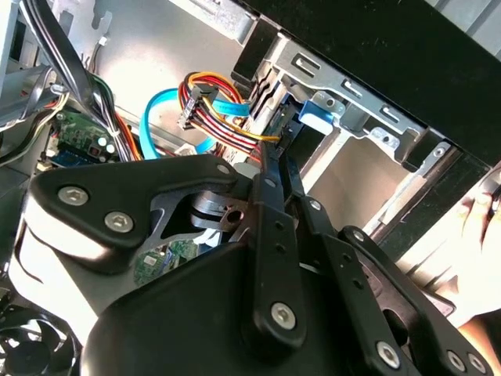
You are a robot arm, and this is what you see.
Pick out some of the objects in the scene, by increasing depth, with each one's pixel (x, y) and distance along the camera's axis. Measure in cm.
multicolored wire bundle: [228, 132]; 16.2 cm
black cable bundle: [97, 100]; 22.3 cm
multicolored wire bundle: [123, 137]; 24.4 cm
green circuit board: [77, 134]; 29.7 cm
black cooling fan: [33, 343]; 31.8 cm
green circuit board: [149, 265]; 37.6 cm

